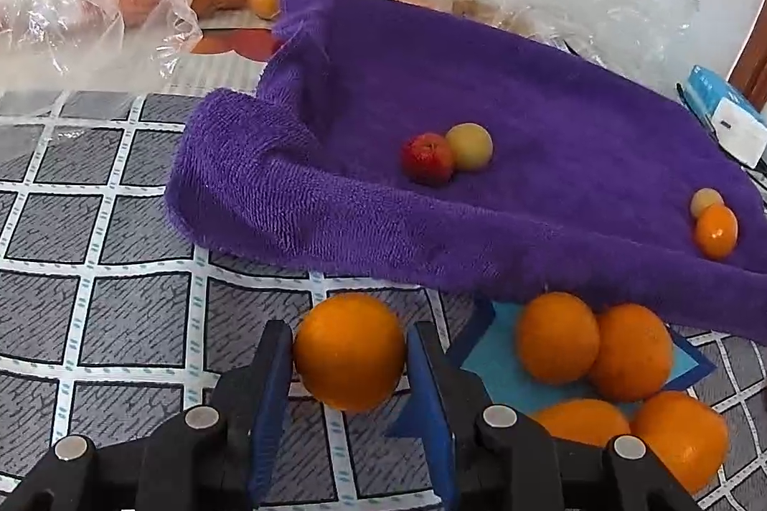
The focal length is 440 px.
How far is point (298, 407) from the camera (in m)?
0.122
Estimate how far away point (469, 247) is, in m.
0.145
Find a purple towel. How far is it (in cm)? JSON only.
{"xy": [289, 178], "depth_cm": 13.4}
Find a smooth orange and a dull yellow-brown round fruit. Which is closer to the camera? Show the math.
Smooth orange: pixel (349, 349), depth ≈ 10.6 cm
Dull yellow-brown round fruit: pixel (472, 148), depth ≈ 19.7 cm
Compare the depths: 10.6 < 19.7
Answer: smooth orange
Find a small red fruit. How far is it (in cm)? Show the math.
Position in the image: (428, 161)
Edge pixels: (401, 159), (453, 159)
Span in pixels = 453 - 401 = 52 px
True span ≈ 2.3 cm
Distance = focal length * true span / span in pixels = 440 * 2.3 / 52 = 19.5 cm
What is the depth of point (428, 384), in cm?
9.1
